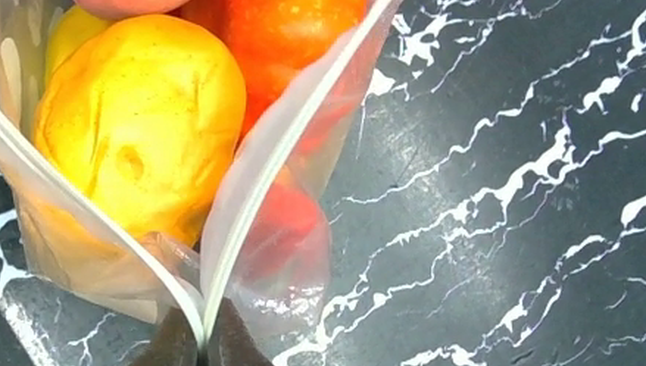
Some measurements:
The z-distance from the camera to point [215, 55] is 18.9 centimetres.
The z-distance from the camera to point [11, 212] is 31.0 centimetres.
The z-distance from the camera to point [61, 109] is 17.0 centimetres.
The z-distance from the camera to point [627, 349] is 39.6 centimetres.
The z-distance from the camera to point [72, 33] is 19.8 centimetres.
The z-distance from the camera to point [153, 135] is 17.4 centimetres.
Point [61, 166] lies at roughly 16.6 centimetres from the camera.
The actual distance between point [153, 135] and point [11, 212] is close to 18.0 centimetres.
